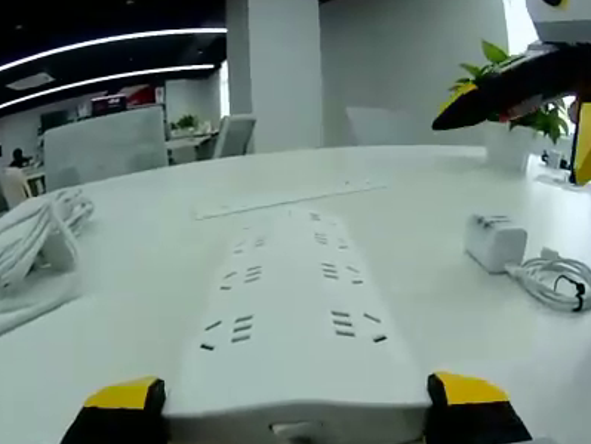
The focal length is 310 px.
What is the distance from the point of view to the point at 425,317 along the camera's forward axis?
161 millimetres

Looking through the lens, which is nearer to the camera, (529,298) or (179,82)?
(529,298)

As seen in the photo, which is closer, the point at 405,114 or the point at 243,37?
the point at 405,114

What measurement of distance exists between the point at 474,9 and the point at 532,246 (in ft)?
8.388

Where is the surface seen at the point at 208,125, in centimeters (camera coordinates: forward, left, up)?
(504.6, 148.1, 166.8)

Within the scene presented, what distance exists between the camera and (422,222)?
12.22 inches

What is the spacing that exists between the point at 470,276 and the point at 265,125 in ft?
8.377

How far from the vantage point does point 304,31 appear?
2435 millimetres

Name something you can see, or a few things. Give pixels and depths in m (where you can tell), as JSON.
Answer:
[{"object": "coiled white cord", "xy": [30, 236]}, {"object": "white power strip", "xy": [296, 310], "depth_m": 0.122}, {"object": "white charger", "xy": [493, 241], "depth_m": 0.192}]

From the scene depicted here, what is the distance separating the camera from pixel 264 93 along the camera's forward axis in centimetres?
248.2

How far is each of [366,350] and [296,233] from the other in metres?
0.113

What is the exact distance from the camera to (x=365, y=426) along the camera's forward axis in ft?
0.261

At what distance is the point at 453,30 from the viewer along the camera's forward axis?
197.4 cm

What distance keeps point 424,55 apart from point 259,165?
7.851ft

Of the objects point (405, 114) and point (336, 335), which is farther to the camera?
point (405, 114)

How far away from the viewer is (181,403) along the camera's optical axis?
0.083 metres

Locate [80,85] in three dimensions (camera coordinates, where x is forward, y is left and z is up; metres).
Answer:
(4.411, 3.949, 2.606)

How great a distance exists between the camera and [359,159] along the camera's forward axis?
0.787 metres
